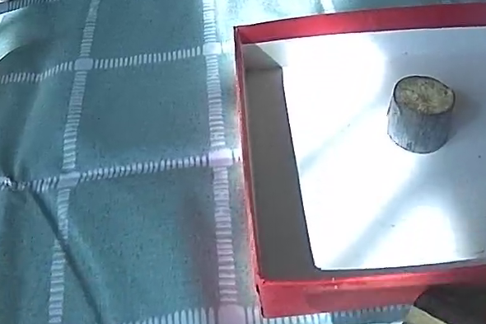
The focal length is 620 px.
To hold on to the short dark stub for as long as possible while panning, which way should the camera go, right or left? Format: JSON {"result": "right"}
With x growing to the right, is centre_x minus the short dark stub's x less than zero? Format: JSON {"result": "yes"}
